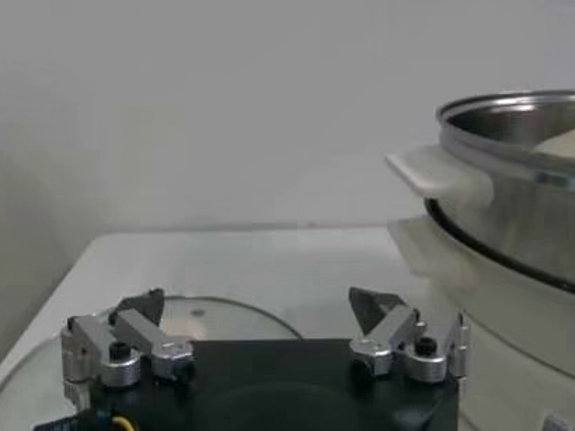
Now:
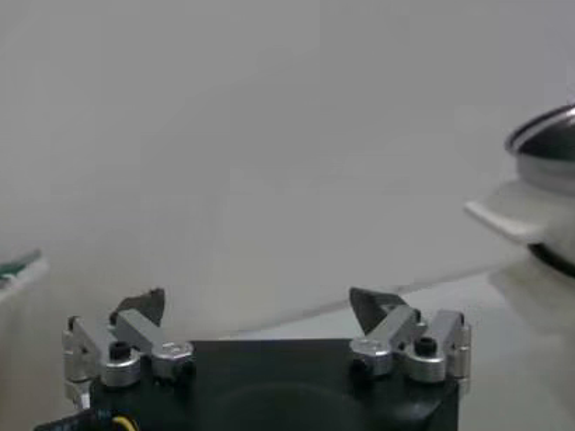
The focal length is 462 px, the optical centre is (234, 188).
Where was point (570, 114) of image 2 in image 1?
[495, 103]
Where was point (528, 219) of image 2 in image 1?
[434, 178]
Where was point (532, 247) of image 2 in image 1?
[427, 201]
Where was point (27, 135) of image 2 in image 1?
out of view
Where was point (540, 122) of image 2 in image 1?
[469, 103]
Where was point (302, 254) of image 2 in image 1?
[228, 171]
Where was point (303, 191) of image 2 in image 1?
[245, 111]
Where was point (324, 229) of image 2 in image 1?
[255, 152]
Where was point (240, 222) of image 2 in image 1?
[177, 125]
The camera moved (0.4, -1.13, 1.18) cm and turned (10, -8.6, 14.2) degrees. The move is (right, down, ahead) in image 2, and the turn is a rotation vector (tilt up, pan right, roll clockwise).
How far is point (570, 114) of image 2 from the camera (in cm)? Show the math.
Match in image 1: (495, 103)
Lens distortion: small
Corrected for the turn = (495, 103) rotated by (-10, 8.6, -14.2) degrees = (563, 105)
Parallax in y = 105 - 114 = -9 px, too small to triangulate
Depth by eye ~ 37.3 cm
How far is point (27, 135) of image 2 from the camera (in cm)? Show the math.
Match in image 1: out of view, so can't triangulate
Depth by eye ~ 65.2 cm
